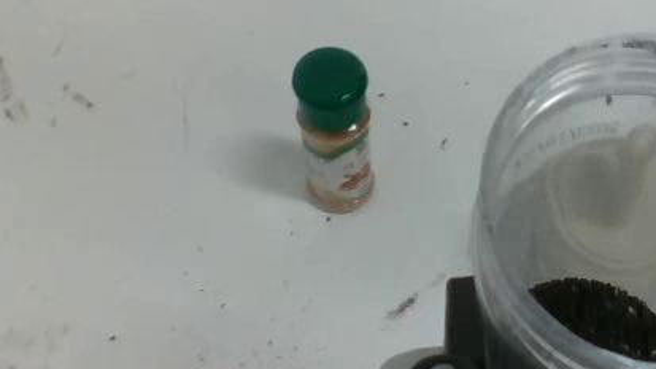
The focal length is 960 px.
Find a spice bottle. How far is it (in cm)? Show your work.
Position in the image: (331, 77)
Endpoints: (303, 131), (368, 128)
Size in pixels = √((368 − 303)² + (131 − 128)²) = 65 px
True size ≈ 3.2 cm
Depth = focal length × true size ÷ size in pixels = 960 × 3.2 ÷ 65 = 47.3 cm
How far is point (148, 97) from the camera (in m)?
0.572
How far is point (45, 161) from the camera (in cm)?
54.4
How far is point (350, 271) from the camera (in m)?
0.521
